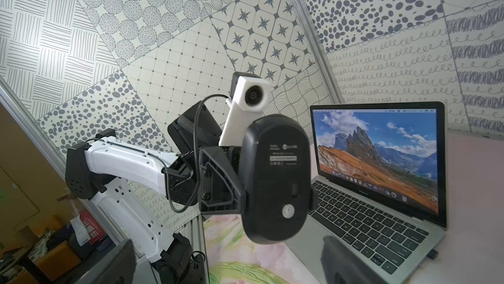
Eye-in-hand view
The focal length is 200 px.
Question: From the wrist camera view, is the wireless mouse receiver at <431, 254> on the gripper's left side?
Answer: No.

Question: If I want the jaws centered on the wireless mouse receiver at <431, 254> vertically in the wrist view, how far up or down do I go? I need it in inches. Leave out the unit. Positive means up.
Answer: -8.5

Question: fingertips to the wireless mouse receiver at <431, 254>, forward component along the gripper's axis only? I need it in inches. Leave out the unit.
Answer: 5.8

